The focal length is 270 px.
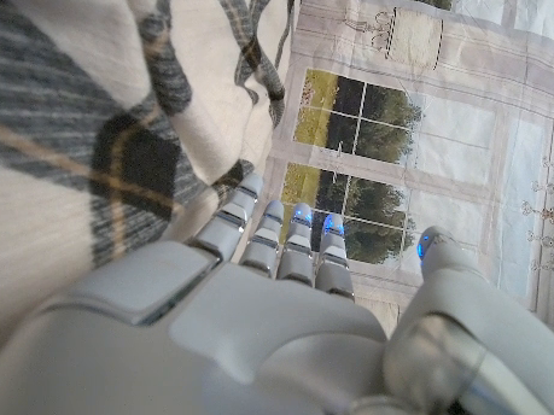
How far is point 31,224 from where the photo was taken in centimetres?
8.5

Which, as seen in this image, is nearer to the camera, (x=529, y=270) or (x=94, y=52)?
(x=94, y=52)

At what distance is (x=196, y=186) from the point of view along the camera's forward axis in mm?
170

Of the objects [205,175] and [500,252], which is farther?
[500,252]

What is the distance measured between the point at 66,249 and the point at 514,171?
702 millimetres

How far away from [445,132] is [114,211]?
1.964ft

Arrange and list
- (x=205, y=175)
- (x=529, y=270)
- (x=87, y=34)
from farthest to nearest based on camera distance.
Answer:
(x=529, y=270), (x=205, y=175), (x=87, y=34)

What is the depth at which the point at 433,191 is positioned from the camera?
0.507 m

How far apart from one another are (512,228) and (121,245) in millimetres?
666

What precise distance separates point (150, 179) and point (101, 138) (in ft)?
0.074

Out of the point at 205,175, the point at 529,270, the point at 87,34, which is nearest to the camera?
the point at 87,34

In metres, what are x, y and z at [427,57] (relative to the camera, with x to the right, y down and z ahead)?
(0.324, -0.298, 0.538)

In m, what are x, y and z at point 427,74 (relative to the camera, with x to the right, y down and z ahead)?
(0.322, -0.263, 0.534)

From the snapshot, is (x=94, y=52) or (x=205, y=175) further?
(x=205, y=175)

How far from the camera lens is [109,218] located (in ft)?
0.351

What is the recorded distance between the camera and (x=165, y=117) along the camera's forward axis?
0.144m

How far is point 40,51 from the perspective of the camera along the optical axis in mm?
93

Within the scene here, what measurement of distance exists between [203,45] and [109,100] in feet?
0.339

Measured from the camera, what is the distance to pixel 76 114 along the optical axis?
10.7 cm

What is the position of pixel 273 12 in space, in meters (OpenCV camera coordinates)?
(-0.001, -0.217, 0.337)

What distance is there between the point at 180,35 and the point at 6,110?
0.322 ft

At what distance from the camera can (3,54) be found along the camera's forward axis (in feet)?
0.279

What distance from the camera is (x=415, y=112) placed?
52.8cm
